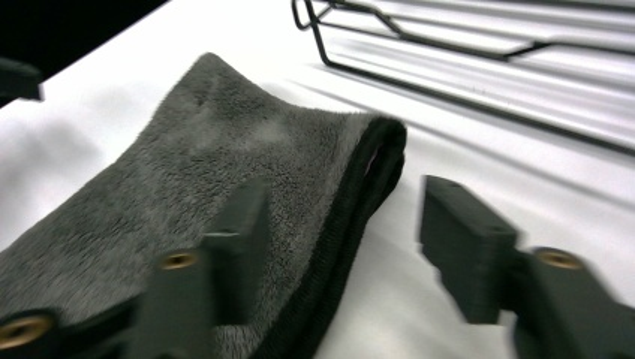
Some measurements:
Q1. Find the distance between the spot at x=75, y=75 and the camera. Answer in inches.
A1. 12.9

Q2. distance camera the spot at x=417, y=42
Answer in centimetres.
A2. 22.4

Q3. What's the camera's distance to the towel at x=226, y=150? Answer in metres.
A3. 0.172

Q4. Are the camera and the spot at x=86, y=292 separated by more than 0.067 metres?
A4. yep

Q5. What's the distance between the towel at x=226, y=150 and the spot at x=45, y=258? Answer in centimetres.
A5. 10.0

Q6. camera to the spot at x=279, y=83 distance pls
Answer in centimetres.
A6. 23.5

